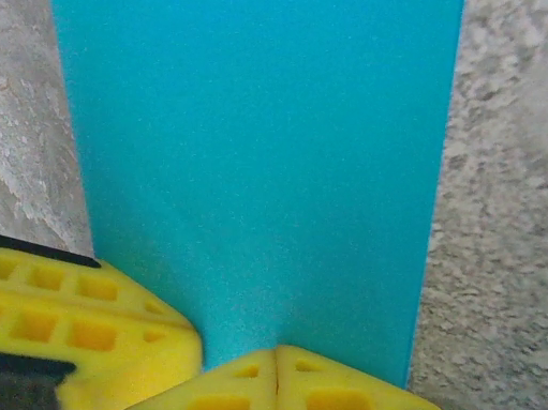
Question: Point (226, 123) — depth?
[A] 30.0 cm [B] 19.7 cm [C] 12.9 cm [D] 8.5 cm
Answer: D

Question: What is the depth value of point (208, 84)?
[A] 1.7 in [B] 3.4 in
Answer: B

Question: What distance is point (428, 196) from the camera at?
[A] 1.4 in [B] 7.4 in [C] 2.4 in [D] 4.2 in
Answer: C

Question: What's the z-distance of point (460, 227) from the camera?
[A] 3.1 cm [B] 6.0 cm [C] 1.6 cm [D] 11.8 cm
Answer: B

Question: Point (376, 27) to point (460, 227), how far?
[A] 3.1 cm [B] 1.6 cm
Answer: A

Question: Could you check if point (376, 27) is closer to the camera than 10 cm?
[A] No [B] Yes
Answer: B

